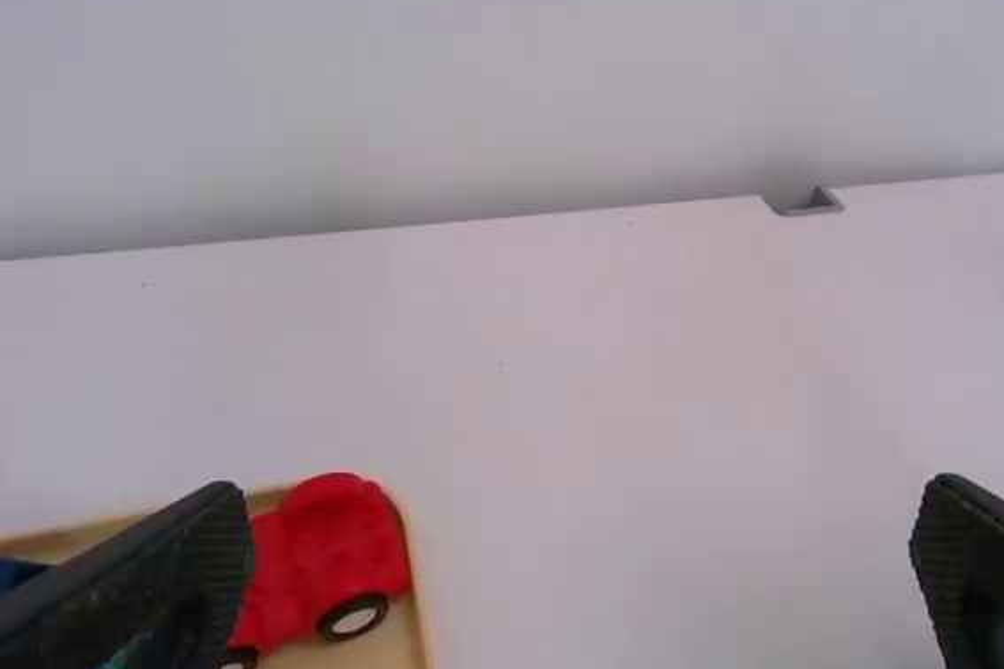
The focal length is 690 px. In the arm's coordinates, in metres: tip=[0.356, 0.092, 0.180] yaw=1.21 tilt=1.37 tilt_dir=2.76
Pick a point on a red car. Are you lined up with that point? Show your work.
Red car: pixel (328, 553)
Where the gripper would land if it went straight down: below the picture
Offset right in the picture ≈ -0.085 m
Offset up in the picture ≈ 0.092 m
Picture right, in the arm's axes = (cos(yaw), sin(yaw)) = (cos(1.21), sin(1.21)) = (0.353, 0.936)
Picture up, in the arm's axes = (-sin(yaw), cos(yaw)) = (-0.936, 0.353)
Move = offset right × picture right + offset up × picture up = -0.085 × (0.353, 0.936) + 0.092 × (-0.936, 0.353) = (-0.116, -0.047) m
Target = tip + move = (0.356, 0.092) + (-0.116, -0.047) = (0.240, 0.045) m
Distance to move = √((-0.116)² + (-0.047)²) = 0.125 m
Lined up (within 0.02 m)? 0.125 ≥ 0.02, so no
